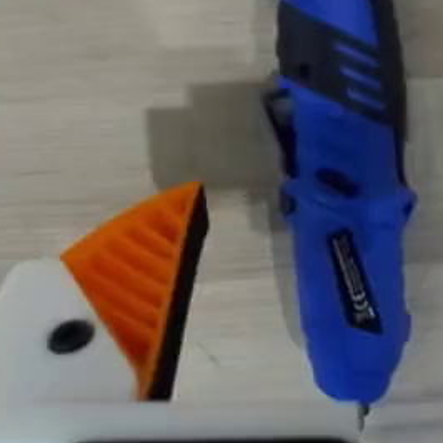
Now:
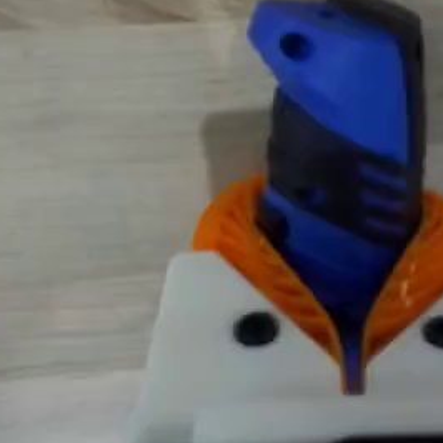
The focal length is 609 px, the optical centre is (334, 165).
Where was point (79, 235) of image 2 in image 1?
[114, 155]
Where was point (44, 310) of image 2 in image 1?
[80, 226]
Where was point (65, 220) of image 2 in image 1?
[105, 141]
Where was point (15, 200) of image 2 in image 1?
[66, 122]
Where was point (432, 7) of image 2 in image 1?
out of view
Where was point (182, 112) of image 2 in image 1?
[202, 48]
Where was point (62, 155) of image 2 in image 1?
[106, 83]
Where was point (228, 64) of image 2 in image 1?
[239, 8]
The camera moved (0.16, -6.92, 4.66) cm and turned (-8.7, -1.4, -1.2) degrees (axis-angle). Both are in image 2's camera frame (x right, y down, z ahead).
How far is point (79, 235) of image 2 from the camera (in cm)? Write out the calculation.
Match in image 1: (114, 155)
Lens distortion: small
With the camera's turn undone = (114, 155) rotated by (8.7, 1.4, 1.2) degrees = (129, 58)
Disparity in y = 58 - 235 = -177 px
Pixels from centre = 58 - 165 = -107 px
Depth = (focal length * move down - pixels from centre * move ahead) / disparity = (609 * (-6.92) - (-107) * 4.66) / (-177) = (-4214.28 - (-498.62)) / (-177) = -3715.66 / (-177) = 21.0 cm
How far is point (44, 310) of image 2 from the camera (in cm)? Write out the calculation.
Match in image 1: (80, 226)
Lens distortion: small
With the camera's turn undone = (80, 226) rotated by (8.7, 1.4, 1.2) degrees = (98, 128)
Disparity in y = 128 - 310 = -182 px
Pixels from centre = 128 - 165 = -37 px
Depth = (focal length * move down - pixels from centre * move ahead) / disparity = (609 * (-6.92) - (-37) * 4.66) / (-182) = (-4214.28 - (-172.42)) / (-182) = -4041.86 / (-182) = 22.2 cm
